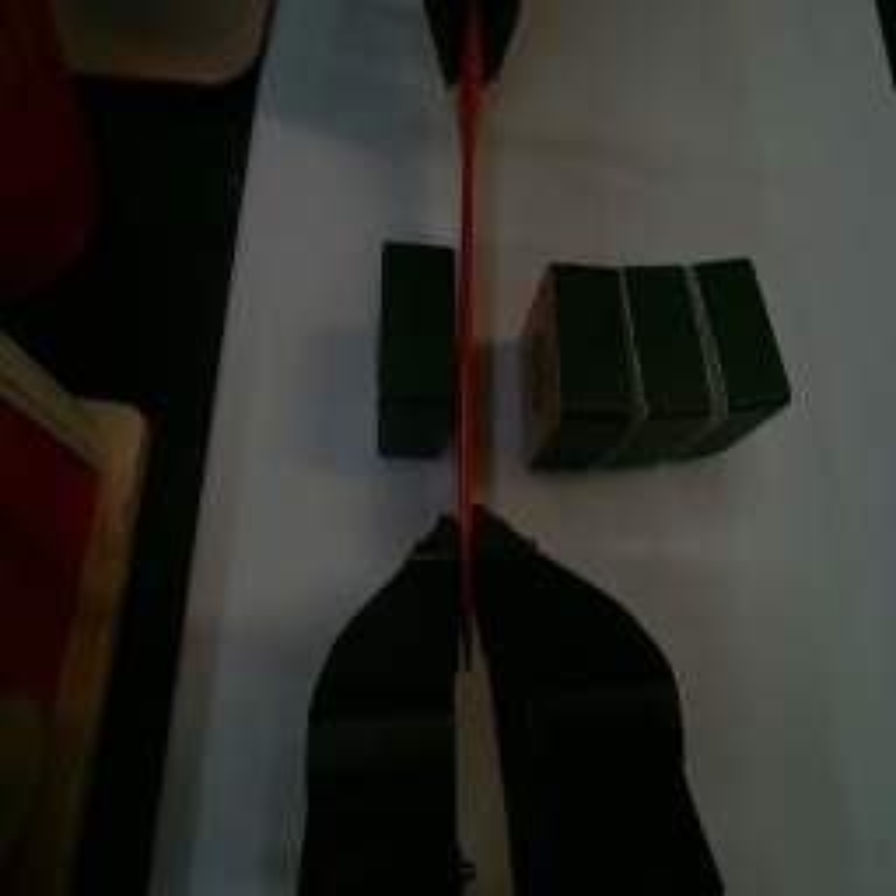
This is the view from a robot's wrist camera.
How wide is the sushi slice seen at (414, 344) from the gripper's point of view? Answer in centimetres. No need to be exact. 2 centimetres
If you measured straight from the roll seen at (656, 358) to the sushi slice seen at (414, 344) with a ruler, what would you get? Answer in centimetres. No need to be exact. 6 centimetres
How far away from the viewer does the sushi slice seen at (414, 344) sit? Answer in centimetres. No need to be exact. 13 centimetres
